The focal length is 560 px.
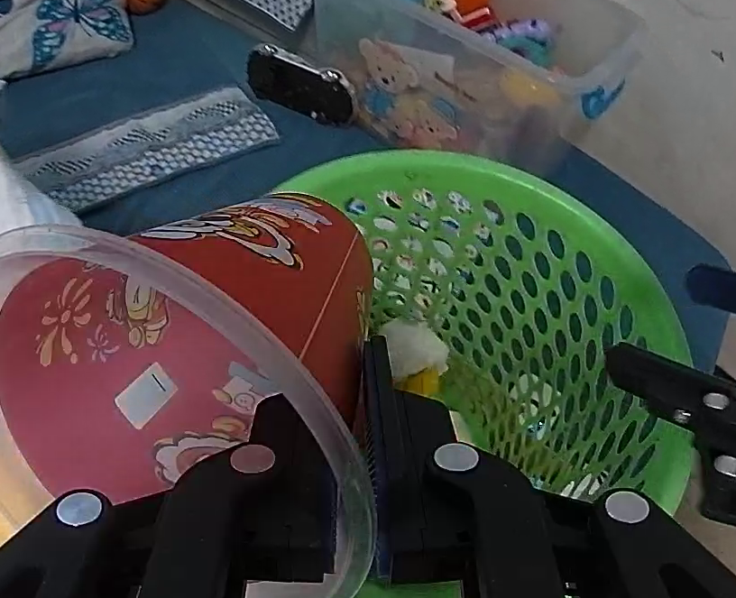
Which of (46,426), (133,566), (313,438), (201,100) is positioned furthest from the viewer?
(201,100)

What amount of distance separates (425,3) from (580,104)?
0.362 m

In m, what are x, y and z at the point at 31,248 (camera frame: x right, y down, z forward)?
(-0.061, -0.007, 0.087)

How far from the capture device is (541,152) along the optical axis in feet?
2.202

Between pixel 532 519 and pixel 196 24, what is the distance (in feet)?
3.580

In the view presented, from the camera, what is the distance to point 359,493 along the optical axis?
0.090m

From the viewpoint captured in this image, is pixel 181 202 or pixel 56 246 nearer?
pixel 56 246

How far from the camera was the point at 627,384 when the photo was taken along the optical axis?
0.179 meters

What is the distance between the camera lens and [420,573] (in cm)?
7.3

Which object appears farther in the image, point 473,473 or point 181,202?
point 181,202

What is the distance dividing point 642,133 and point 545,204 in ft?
1.916

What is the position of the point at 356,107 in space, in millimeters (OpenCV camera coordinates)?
(-15, -274, 768)

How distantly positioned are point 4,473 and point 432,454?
121 mm

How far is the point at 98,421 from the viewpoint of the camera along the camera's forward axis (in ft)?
0.446

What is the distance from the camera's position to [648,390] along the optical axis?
16.7cm

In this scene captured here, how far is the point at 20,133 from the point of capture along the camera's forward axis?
0.722 metres

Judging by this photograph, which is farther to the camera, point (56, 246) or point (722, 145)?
point (722, 145)

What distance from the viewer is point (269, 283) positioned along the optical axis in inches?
4.23

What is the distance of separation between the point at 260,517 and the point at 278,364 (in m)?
0.024

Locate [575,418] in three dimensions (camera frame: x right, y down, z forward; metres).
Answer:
(0.143, 0.086, 0.365)

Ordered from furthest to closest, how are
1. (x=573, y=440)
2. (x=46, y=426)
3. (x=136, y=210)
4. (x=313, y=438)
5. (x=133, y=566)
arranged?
(x=136, y=210) > (x=573, y=440) > (x=46, y=426) > (x=313, y=438) > (x=133, y=566)

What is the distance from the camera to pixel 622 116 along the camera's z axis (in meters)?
0.783

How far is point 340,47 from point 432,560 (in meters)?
0.765
